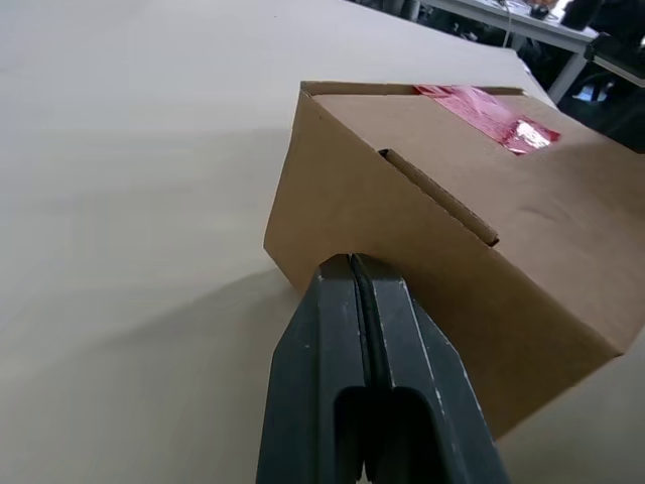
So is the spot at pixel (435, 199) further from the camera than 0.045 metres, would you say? Yes
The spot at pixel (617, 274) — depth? Approximately 0.085 metres
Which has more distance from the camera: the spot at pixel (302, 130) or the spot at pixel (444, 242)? The spot at pixel (302, 130)
